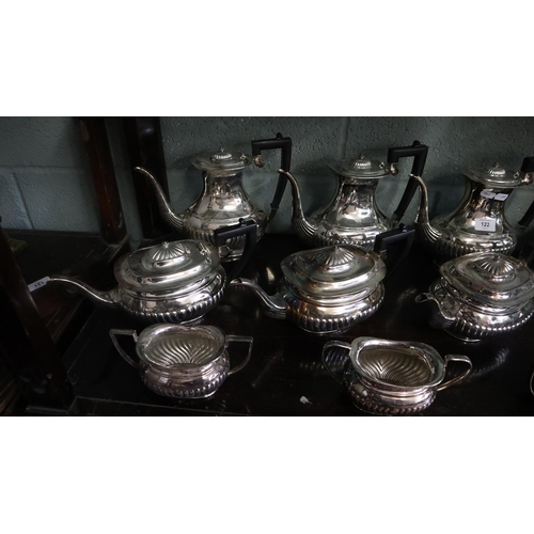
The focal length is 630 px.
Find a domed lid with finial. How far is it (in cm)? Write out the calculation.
Position in the image: (168, 267)
Edges: (115, 276), (218, 258)
Span in pixels = sqrt((218 - 115)**2 + (276 - 258)**2) = 105 px
Real span ~ 13.2 cm
Distance = focal length * real span / span in pixels = 630 * 13.2 / 105 = 79.2 cm
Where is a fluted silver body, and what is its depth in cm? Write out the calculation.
Position in the image: (393, 374)
Edges: (326, 367), (467, 375)
Span in pixels = sqrt((467 - 326)**2 + (375 - 367)**2) = 141 px
Real span ~ 16.6 cm
Distance = focal length * real span / span in pixels = 630 * 16.6 / 141 = 74.2 cm
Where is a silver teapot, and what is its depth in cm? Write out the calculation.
Position in the image: (171, 279)
Edges: (47, 281), (248, 255)
Span in pixels = sqrt((248 - 47)**2 + (281 - 255)**2) = 203 px
Real span ~ 25.8 cm
Distance = focal length * real span / span in pixels = 630 * 25.8 / 203 = 80.1 cm
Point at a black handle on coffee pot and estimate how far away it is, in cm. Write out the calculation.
Position in the image: (283, 163)
Edges: (273, 217), (277, 134)
Span in pixels = sqrt((277 - 273)**2 + (217 - 134)**2) = 83 px
Real span ~ 12.1 cm
Distance = focal length * real span / span in pixels = 630 * 12.1 / 83 = 91.8 cm
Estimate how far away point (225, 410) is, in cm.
74.3
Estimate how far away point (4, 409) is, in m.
0.738
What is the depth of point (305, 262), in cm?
81.3
